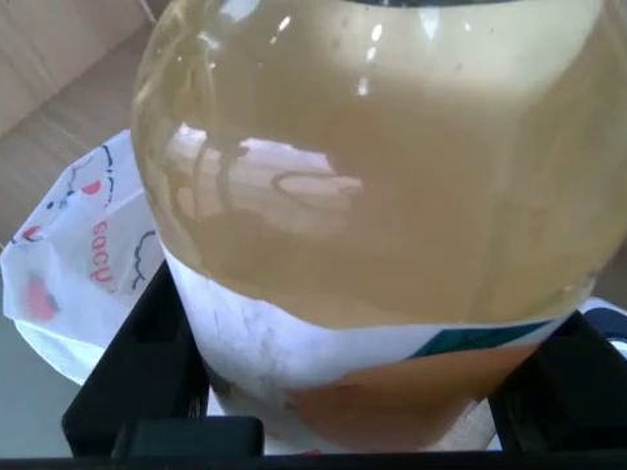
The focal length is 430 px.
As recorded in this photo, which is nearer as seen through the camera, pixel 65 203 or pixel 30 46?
pixel 65 203

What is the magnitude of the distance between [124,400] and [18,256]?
0.706 ft

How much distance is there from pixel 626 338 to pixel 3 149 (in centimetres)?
63.1

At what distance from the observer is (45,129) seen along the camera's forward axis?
20.22 inches

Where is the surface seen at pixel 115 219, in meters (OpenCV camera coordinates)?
(-0.129, -0.010, 0.273)

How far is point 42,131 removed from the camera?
51.2 centimetres

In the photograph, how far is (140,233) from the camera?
312mm

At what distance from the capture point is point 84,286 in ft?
0.911

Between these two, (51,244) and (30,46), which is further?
(30,46)

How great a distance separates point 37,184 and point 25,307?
0.291 metres

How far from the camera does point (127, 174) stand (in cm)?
25.4

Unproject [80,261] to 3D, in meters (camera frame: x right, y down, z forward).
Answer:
(-0.149, 0.017, 0.267)

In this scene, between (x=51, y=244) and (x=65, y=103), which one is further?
(x=65, y=103)

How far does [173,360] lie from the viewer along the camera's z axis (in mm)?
73

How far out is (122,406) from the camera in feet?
0.212

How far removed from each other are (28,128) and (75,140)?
0.090m

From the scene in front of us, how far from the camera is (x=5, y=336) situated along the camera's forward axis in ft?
4.081

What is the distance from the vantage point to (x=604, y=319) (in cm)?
21.2

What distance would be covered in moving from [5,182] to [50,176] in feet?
0.201

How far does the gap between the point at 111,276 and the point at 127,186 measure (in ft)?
0.257

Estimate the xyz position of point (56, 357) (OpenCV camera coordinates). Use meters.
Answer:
(-0.137, 0.065, 0.220)
